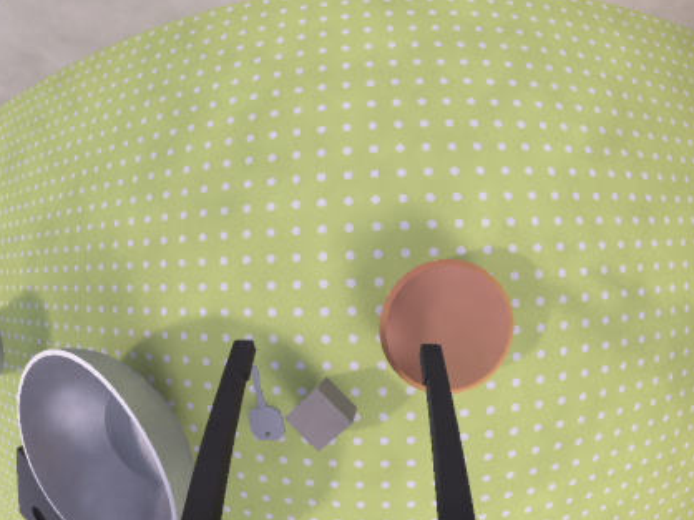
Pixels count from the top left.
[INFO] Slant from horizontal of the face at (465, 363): 0°
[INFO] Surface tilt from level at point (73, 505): 82°
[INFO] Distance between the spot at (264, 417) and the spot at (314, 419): 0.056 meters
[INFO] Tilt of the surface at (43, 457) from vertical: 7°
